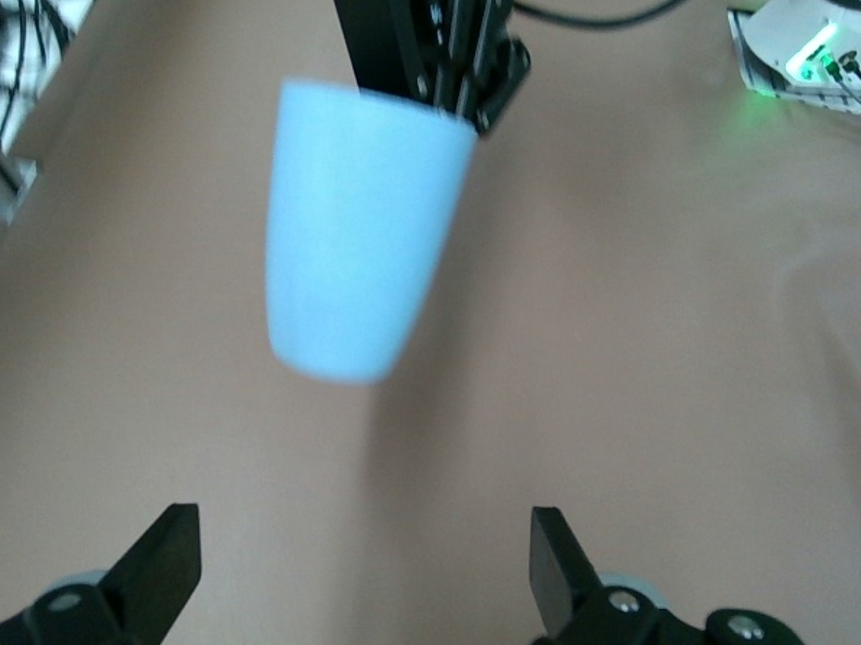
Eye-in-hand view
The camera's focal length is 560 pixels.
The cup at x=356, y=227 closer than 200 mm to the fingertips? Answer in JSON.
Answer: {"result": true}
